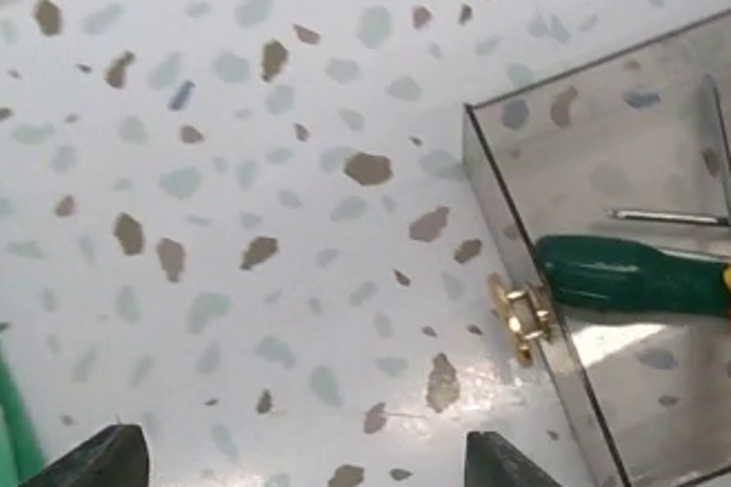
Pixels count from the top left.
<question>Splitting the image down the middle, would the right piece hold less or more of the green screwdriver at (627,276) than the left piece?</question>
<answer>more</answer>
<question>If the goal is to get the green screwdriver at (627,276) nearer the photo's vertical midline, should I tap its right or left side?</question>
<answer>right</answer>
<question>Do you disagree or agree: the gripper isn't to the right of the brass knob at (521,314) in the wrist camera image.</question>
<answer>agree</answer>
